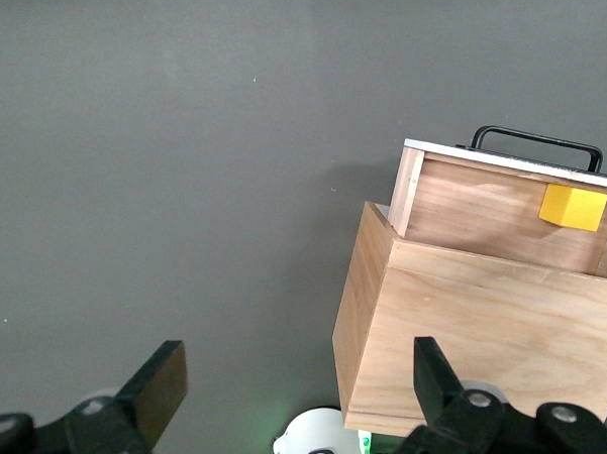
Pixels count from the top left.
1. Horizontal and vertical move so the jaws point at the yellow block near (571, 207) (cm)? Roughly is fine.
30 centimeters to the right / 5 centimeters up
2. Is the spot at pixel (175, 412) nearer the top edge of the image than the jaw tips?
no
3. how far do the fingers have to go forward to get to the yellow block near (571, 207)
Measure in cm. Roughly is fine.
31 centimeters
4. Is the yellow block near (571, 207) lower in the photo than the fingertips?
no
